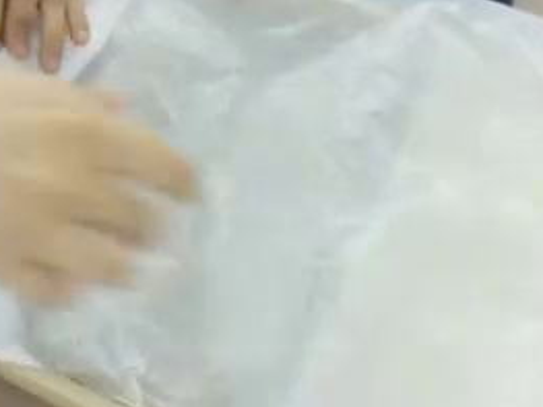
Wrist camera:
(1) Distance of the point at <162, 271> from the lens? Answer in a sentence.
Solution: Along the camera's viewing axis, the point at <162, 271> is 0.440 m out.
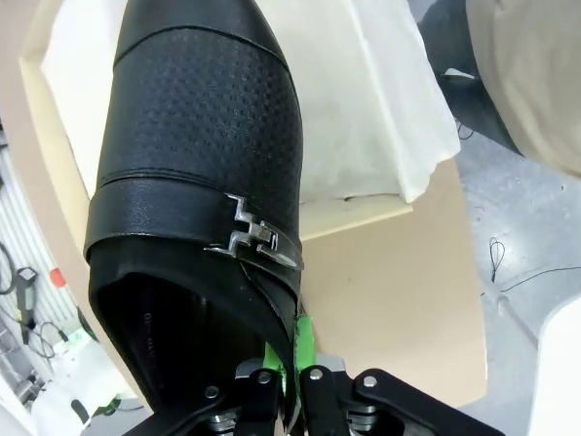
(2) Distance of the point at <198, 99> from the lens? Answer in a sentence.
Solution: Along the camera's viewing axis, the point at <198, 99> is 0.116 m out.
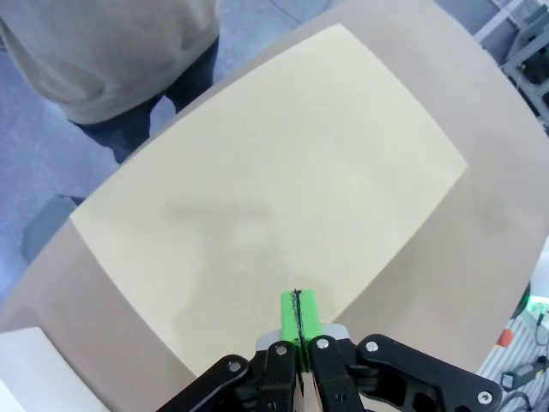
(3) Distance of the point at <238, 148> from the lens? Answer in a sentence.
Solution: Along the camera's viewing axis, the point at <238, 148> is 0.259 m out.
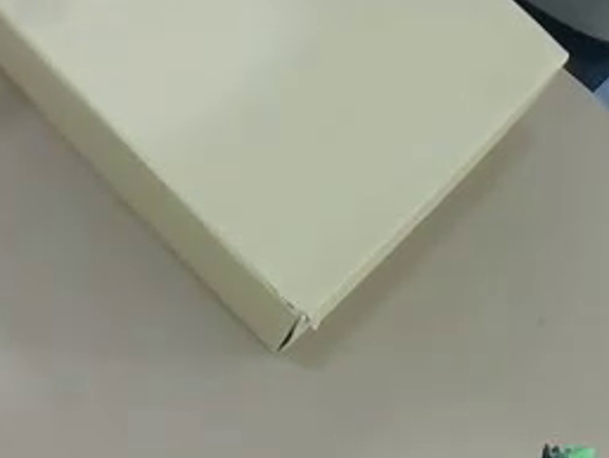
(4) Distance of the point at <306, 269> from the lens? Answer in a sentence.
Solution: Along the camera's viewing axis, the point at <306, 269> is 0.408 m out.
